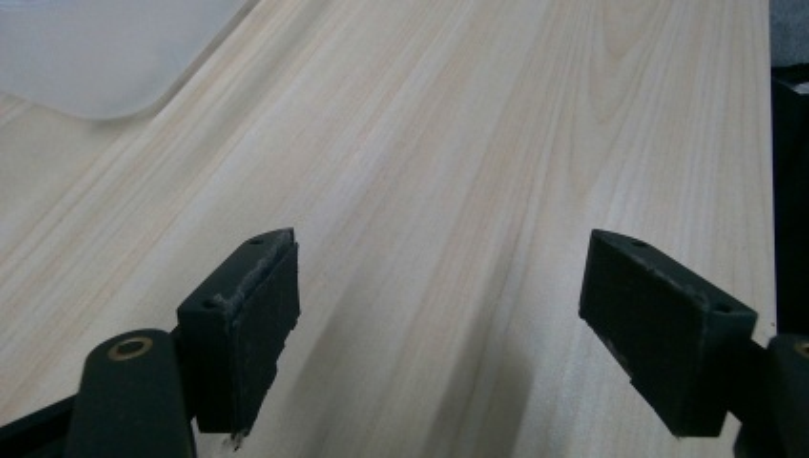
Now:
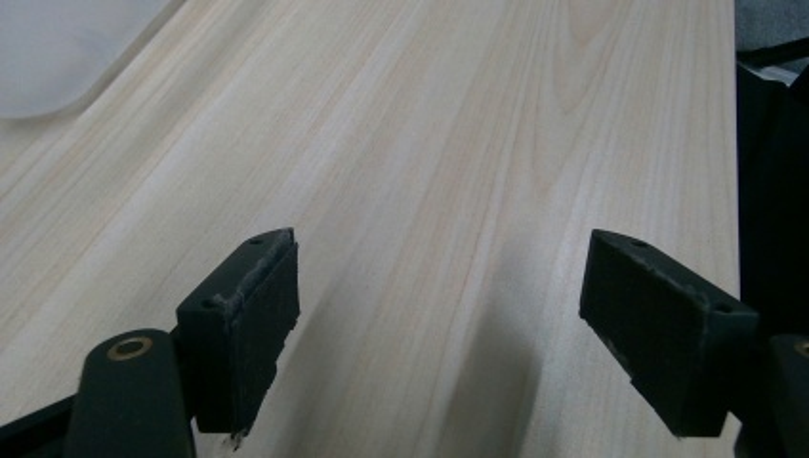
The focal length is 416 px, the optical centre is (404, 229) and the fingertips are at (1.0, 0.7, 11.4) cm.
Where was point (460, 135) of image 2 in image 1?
[500, 141]
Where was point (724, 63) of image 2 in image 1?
[758, 77]
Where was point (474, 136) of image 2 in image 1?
[513, 142]
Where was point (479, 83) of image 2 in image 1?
[518, 93]
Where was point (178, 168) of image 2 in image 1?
[240, 167]
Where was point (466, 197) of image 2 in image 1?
[506, 199]
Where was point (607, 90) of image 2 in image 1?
[642, 102]
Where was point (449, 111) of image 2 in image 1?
[489, 119]
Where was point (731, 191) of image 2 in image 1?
[767, 200]
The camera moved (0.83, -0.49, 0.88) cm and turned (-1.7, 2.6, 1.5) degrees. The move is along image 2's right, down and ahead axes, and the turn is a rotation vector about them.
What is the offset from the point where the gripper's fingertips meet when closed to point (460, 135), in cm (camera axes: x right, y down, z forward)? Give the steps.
Same point in image 1: (500, 141)
Lens distortion: small
With the camera's turn undone = (500, 141) rotated by (1.7, -2.6, -1.5) degrees = (478, 127)
Disparity in x = 478 - 460 = 18 px
Pixels from centre = 478 - 404 = 74 px
Depth = (focal length * move right - pixels from centre * move ahead) / disparity = (416 * 0.83 - 74 * 0.88) / 18 = (345.28 - 65.12) / 18 = 280.16 / 18 = 15.6 cm
Right of the camera = (x - centre x) * depth / focal length = (460 - 404) * 15.6 / 416 = 2.1 cm
Down from the camera = (y - centre y) * depth / focal length = (135 - 229) * 15.6 / 416 = -3.5 cm
From the fingertips = (right, down, depth) - fingertips = (2.1, -3.5, 15.6) - (1.0, 0.7, 11.4) = (1.1, -4.2, 4.2) cm
Between the fingers? no
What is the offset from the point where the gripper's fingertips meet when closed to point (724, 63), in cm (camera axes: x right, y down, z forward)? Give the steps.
Same point in image 1: (758, 77)
Lens distortion: small
With the camera's turn undone = (758, 77) rotated by (1.7, -2.6, -1.5) degrees = (726, 60)
Disparity in y = 60 - 63 = -3 px, too small to triangulate
Estimated depth ≈ 18.5 cm
Right of the camera ≈ 14.4 cm
Down from the camera ≈ -7.5 cm
From the fingertips = (right, down, depth) - fingertips = (14.4, -7.5, 18.5) - (1.0, 0.7, 11.4) = (13.4, -8.2, 7.1) cm
Between the fingers? no
